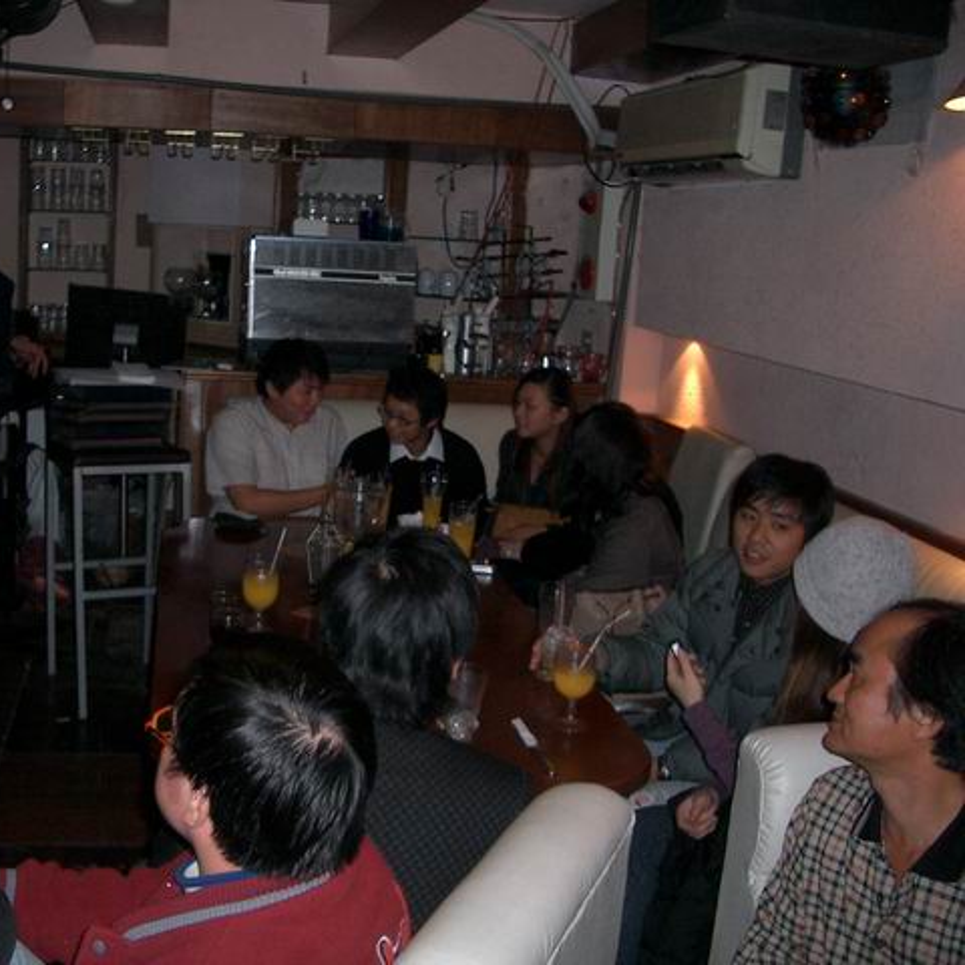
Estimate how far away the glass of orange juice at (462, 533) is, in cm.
323.1
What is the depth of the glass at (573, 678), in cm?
222.2
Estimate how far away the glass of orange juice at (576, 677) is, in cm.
222.2
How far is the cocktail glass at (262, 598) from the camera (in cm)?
268.0
